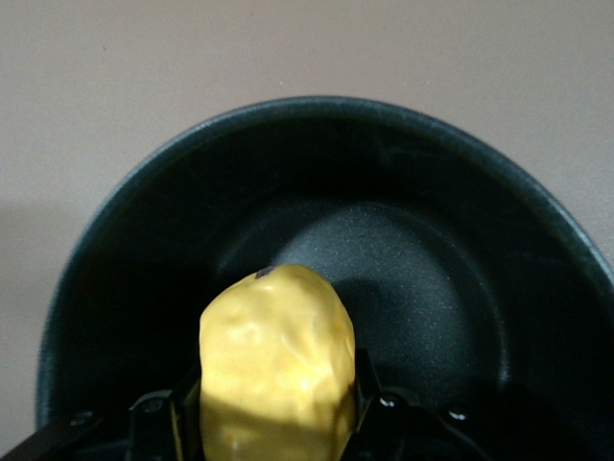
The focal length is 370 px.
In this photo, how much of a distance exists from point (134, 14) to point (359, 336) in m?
0.24

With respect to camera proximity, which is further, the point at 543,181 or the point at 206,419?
the point at 543,181

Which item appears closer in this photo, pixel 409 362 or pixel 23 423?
pixel 409 362

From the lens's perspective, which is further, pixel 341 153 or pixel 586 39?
pixel 586 39

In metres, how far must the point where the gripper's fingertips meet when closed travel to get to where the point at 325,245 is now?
0.06

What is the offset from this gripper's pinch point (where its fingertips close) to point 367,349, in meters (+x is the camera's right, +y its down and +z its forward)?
(0.038, -0.005, 0.011)

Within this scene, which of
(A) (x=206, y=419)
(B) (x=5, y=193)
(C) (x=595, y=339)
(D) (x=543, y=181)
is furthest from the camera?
(B) (x=5, y=193)

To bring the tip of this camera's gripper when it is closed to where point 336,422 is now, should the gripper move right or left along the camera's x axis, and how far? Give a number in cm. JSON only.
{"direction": "right", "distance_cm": 2.0}

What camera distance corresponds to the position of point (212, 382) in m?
0.13

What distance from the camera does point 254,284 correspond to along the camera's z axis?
0.467ft

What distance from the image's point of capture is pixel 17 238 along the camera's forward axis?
23.9cm

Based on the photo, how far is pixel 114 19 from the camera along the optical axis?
0.785 feet

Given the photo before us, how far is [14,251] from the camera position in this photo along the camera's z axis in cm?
23.8

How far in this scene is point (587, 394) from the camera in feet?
0.36

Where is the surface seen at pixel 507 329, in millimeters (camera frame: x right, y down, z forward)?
(85, 42, 158)

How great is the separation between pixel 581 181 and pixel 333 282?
12.0cm

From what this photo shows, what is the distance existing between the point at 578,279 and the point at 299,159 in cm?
9.3

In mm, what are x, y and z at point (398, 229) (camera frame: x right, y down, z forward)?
(42, -1, 176)

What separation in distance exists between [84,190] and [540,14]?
0.877 feet

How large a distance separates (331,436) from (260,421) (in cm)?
2.4

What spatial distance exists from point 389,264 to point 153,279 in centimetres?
10.6

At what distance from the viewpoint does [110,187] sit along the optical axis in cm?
22.4

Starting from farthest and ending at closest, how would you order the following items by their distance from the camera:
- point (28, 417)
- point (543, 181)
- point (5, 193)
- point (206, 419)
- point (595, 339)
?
1. point (5, 193)
2. point (28, 417)
3. point (543, 181)
4. point (206, 419)
5. point (595, 339)

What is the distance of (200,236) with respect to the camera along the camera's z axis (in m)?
0.17

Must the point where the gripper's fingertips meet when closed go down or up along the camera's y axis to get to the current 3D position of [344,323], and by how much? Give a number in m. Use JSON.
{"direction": "up", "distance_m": 0.024}

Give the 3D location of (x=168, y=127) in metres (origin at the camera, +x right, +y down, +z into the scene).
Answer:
(-0.084, -0.062, 0.219)

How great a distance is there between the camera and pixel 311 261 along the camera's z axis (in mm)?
187
